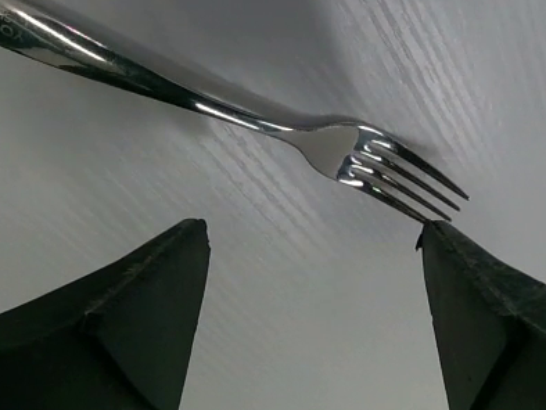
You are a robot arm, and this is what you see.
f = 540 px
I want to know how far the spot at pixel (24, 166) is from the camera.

approx. 16.9cm

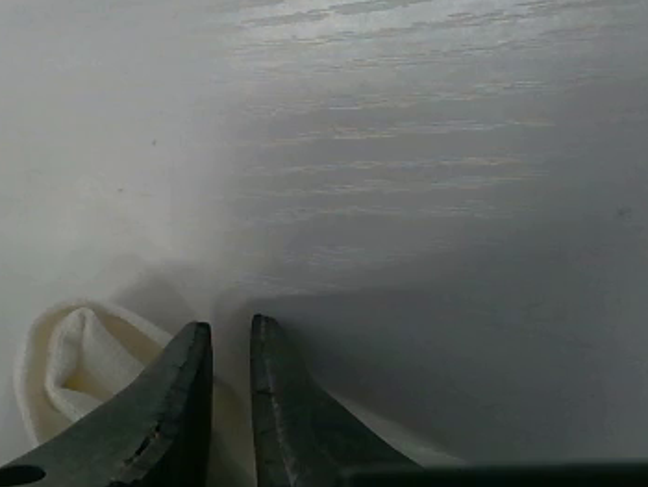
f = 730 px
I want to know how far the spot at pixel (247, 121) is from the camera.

approx. 13.5cm

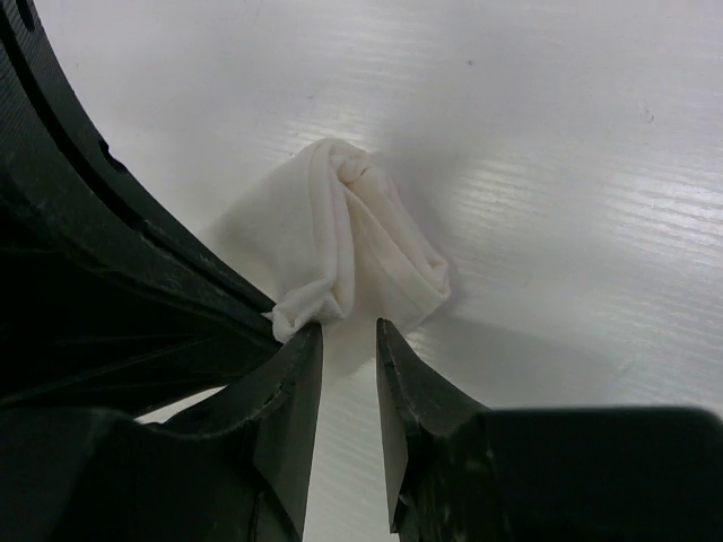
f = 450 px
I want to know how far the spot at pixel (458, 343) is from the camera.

approx. 17.4cm

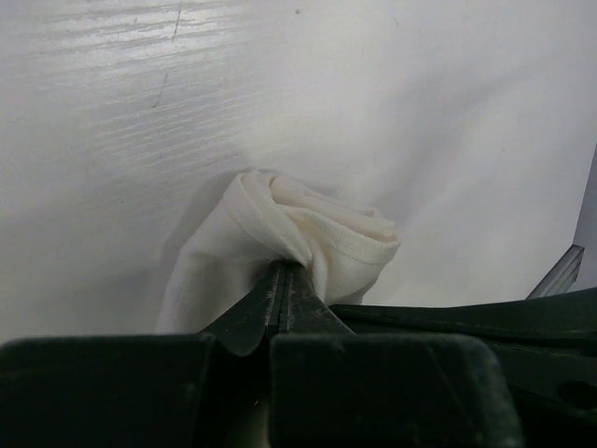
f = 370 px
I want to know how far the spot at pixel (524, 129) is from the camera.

approx. 31.4cm

